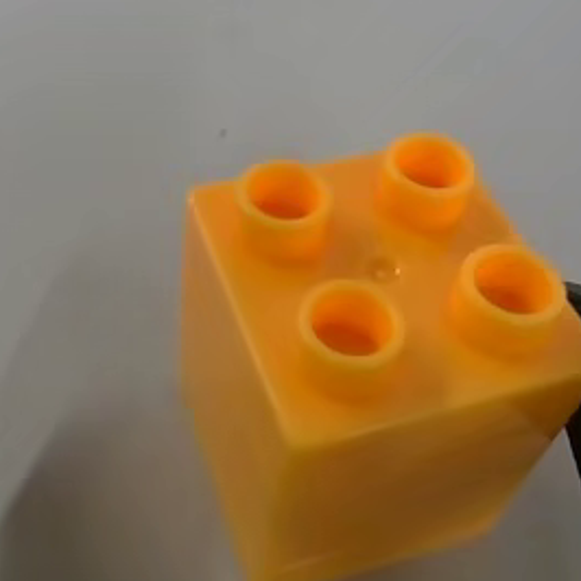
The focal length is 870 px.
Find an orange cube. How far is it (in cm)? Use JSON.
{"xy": [381, 354], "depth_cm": 7.5}
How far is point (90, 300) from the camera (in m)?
0.122
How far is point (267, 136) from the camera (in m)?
0.148
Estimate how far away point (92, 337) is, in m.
0.117
